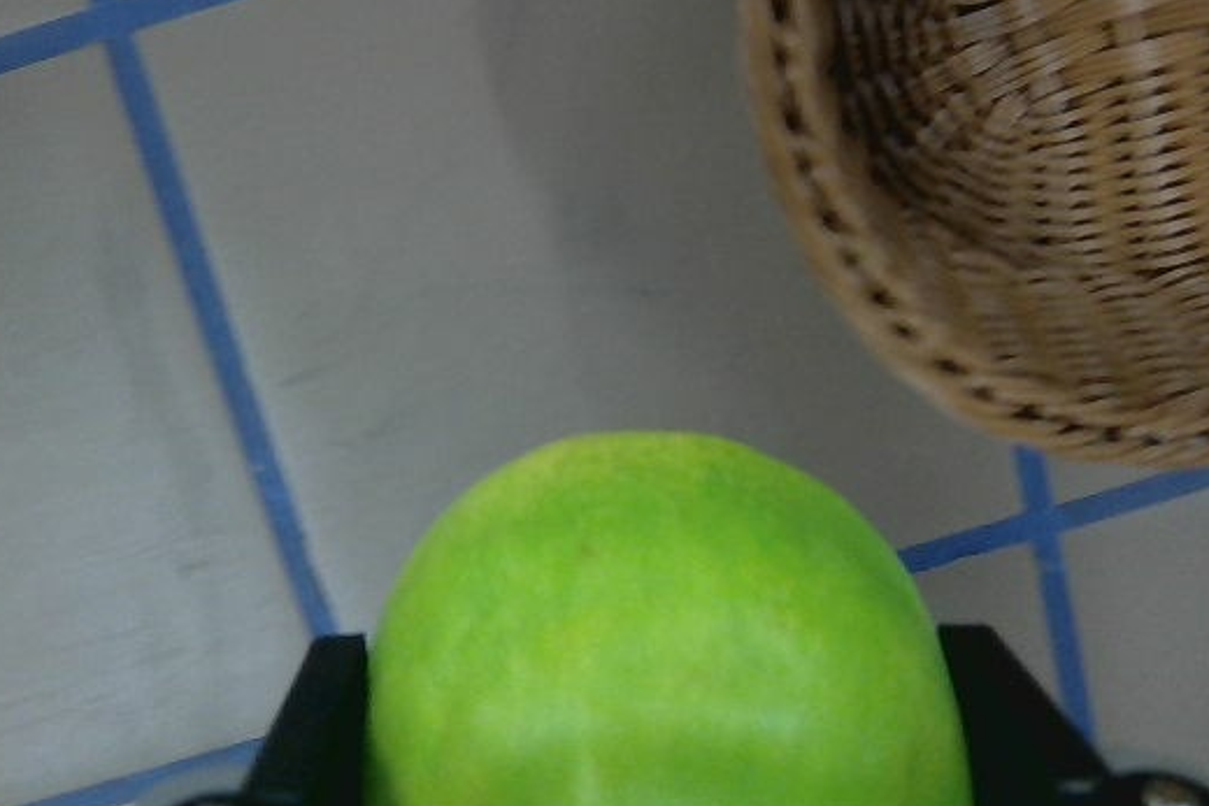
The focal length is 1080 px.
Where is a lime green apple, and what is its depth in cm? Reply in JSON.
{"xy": [647, 637], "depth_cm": 11.5}
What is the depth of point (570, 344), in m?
0.342
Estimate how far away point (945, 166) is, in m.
0.329
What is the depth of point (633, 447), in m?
0.144
